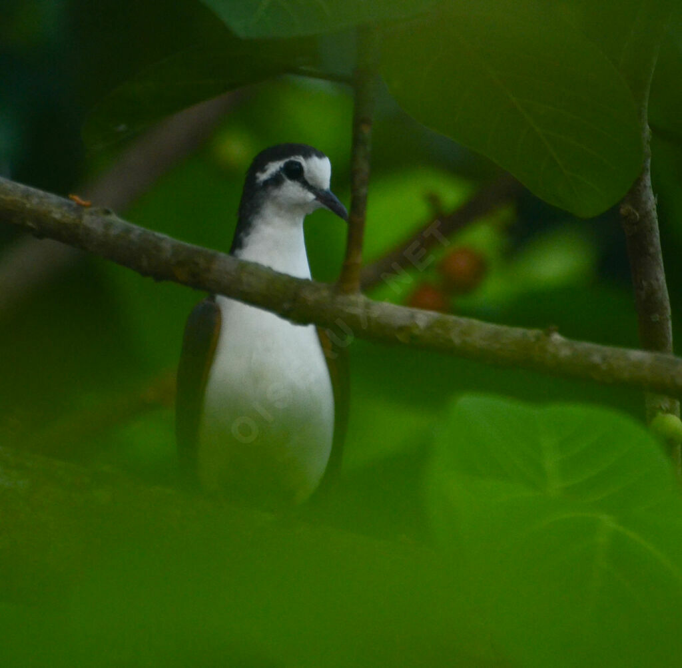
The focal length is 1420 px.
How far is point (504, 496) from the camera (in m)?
0.558
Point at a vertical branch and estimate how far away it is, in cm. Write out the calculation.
Pixel: (361, 153)
Edge pixels: (350, 292), (371, 26)
Apparent size = √((371 - 350)² + (292 - 26)²) = 267 px
Actual size ≈ 12.1 cm
Depth = focal length · actual size / apparent size = 1420 · 12.1 / 267 = 64.4 cm
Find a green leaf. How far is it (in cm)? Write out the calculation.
Pixel: (523, 102)
Edge pixels: (394, 32), (640, 167)
Apparent size = √((640 - 394)² + (167 - 32)²) = 281 px
Actual size ≈ 12.9 cm
Depth = focal length · actual size / apparent size = 1420 · 12.9 / 281 = 65.2 cm
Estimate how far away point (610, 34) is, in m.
0.664
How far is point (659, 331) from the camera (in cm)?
72.5
